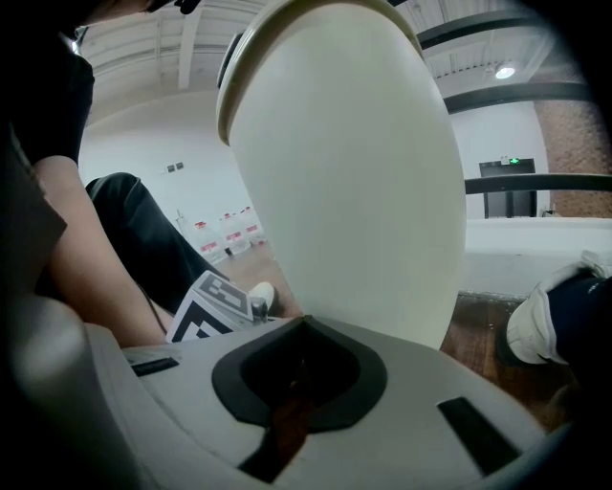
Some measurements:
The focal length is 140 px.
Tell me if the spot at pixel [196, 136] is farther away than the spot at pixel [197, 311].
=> yes
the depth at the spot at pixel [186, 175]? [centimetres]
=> 167.8
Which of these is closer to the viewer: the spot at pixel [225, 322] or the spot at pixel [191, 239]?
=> spot at pixel [225, 322]
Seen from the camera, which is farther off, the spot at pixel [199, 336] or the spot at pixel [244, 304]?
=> spot at pixel [244, 304]
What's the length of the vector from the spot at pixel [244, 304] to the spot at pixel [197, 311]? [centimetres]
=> 4.8
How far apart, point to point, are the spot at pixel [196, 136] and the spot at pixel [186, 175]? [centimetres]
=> 70.1
